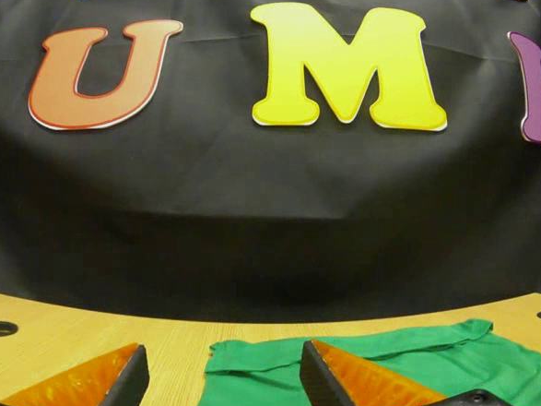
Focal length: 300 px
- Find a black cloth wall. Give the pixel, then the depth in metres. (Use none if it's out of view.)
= column 240, row 220, 0.41m
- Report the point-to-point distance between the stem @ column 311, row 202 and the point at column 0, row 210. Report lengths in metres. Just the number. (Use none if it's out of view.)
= none
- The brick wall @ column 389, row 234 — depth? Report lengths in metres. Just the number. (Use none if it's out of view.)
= none
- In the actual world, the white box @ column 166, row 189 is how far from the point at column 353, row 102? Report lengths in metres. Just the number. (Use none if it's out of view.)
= none
